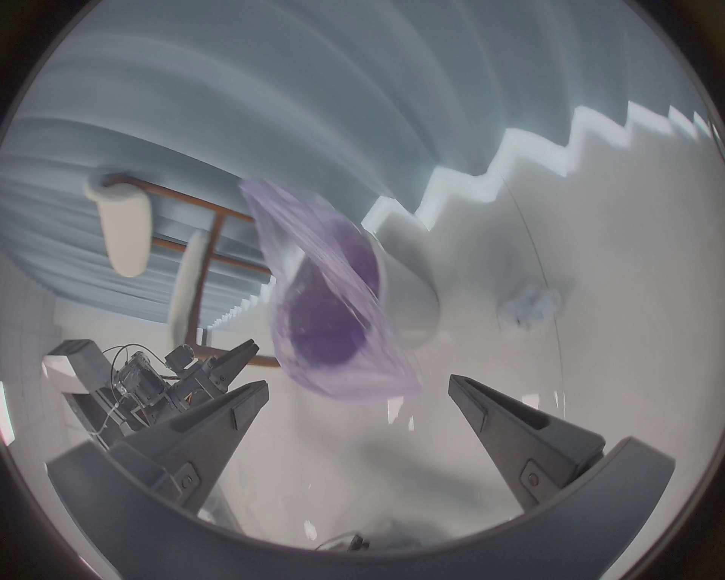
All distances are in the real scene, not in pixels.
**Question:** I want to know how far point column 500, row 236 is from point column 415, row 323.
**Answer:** roughly 10.1 inches

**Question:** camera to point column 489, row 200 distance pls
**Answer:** roughly 14.3 inches

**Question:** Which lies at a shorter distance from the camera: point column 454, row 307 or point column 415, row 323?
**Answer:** point column 415, row 323

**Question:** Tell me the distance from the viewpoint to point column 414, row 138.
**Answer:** roughly 13.5 inches

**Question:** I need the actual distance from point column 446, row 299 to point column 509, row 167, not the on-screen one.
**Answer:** roughly 13.8 inches

